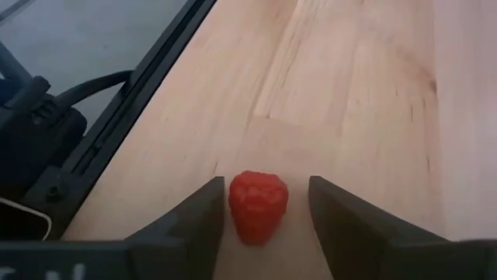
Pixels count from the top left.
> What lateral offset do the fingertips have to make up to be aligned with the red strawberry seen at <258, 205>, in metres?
left 0.007
